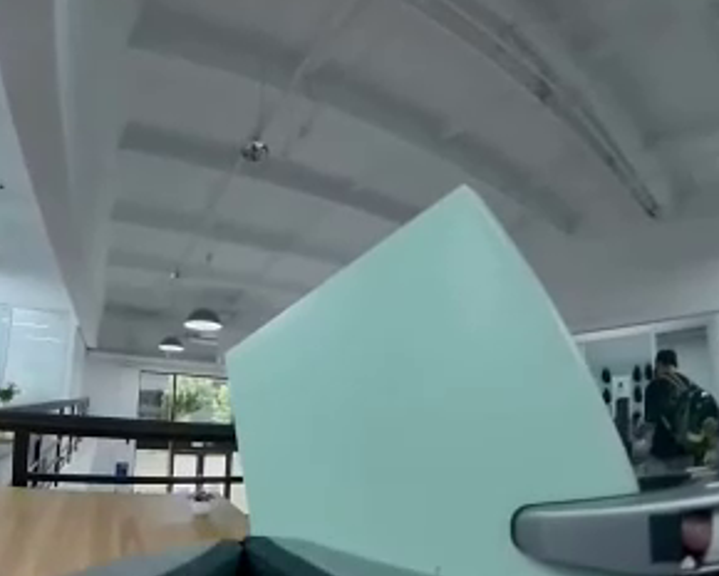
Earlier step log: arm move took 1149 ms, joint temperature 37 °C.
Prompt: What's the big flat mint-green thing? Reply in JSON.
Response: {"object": "smooth mint-green sheet or panel with straight edges"}

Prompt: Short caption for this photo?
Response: Pale green panel in a bright, high-ceilinged room

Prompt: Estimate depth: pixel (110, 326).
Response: Roughly 5.51 m

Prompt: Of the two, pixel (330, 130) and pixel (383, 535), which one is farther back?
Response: Pixel (330, 130)

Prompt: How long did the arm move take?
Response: The arm move took 1149 ms.

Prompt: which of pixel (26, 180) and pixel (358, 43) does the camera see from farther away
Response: Pixel (26, 180)

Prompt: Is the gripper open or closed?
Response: Can't tell for sure from this view

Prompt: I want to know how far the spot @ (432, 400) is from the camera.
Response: Roughly 0.21 m

